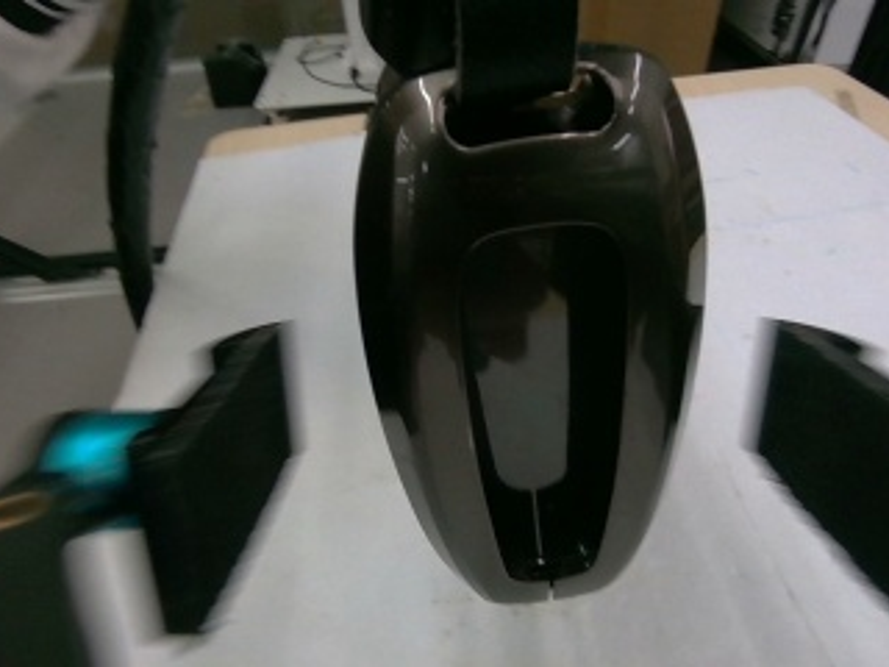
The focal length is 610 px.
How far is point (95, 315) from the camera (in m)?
1.432
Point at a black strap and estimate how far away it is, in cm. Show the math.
Position in the image: (515, 34)
Edges: (459, 52), (573, 52)
Span in the image = 573 - 459 = 114 px
Real span ~ 1.0 cm
Depth = focal length * real span / span in the image = 610 * 1.0 / 114 = 5.4 cm
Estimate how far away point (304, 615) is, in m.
0.211
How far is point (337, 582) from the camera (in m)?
0.220
